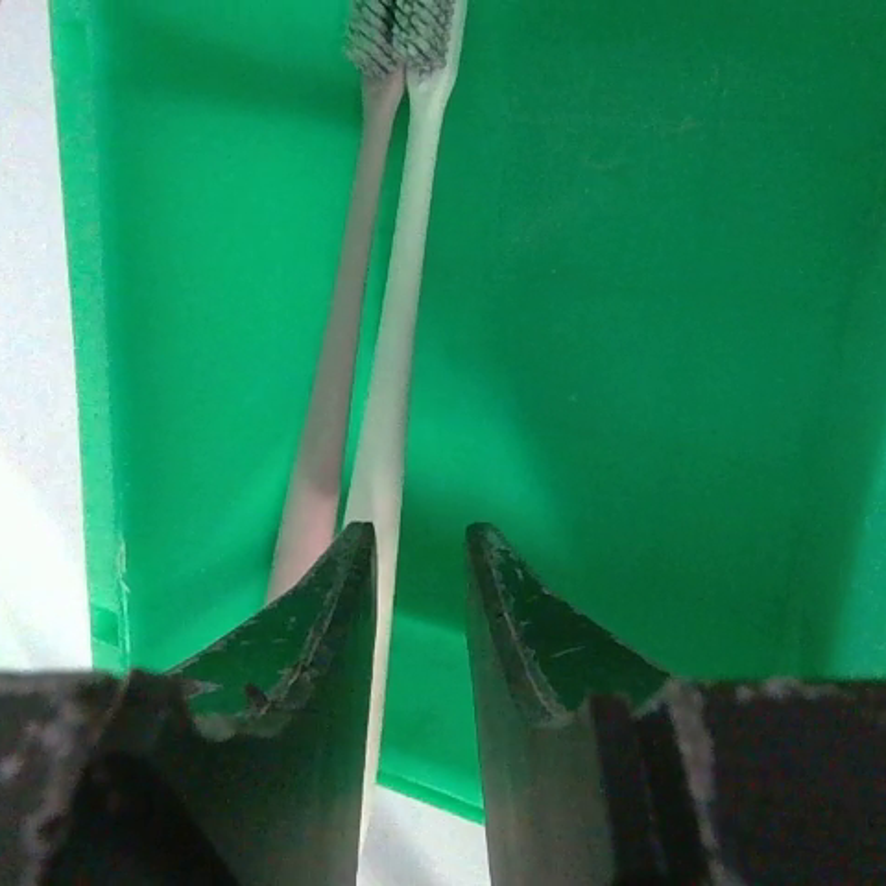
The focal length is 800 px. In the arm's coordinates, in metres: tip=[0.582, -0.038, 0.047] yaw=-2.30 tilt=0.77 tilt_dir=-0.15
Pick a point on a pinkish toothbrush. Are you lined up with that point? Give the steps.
Pinkish toothbrush: at (344, 314)
Going straight down, the gripper lands at: (493, 486)
Gap right in the picture: about -0.023 m
Gap up in the picture: about 0.040 m
Picture right, in the arm's axes = (cos(yaw), sin(yaw)) = (cos(-2.30), sin(-2.30)) = (-0.666, -0.746)
Picture up, in the arm's axes = (-sin(yaw), cos(yaw)) = (0.746, -0.666)
Move = gap right * picture right + gap up * picture up = -0.023 * (-0.666, -0.746) + 0.040 * (0.746, -0.666) = (0.045, -0.009) m
Goal = tip + move = (0.582, -0.038) + (0.045, -0.009) = (0.627, -0.047) m
Distance to move = sqrt(0.045^2 + (-0.009)^2) = 0.046 m
Lined up (within 0.02 m)? 0.046 >= 0.02, so no
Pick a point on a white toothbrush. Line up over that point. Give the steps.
White toothbrush: at (408, 277)
Going straight down, the gripper lands at: (493, 486)
Gap right in the picture: about -0.015 m
Gap up in the picture: about 0.047 m
Picture right, in the arm's axes = (cos(yaw), sin(yaw)) = (cos(-2.30), sin(-2.30)) = (-0.666, -0.746)
Picture up, in the arm's axes = (-sin(yaw), cos(yaw)) = (0.746, -0.666)
Move = gap right * picture right + gap up * picture up = -0.015 * (-0.666, -0.746) + 0.047 * (0.746, -0.666) = (0.045, -0.020) m
Goal = tip + move = (0.582, -0.038) + (0.045, -0.020) = (0.627, -0.058) m
Distance to move = sqrt(0.045^2 + (-0.020)^2) = 0.049 m
Already lined up (within 0.02 m)? 0.049 >= 0.02, so no
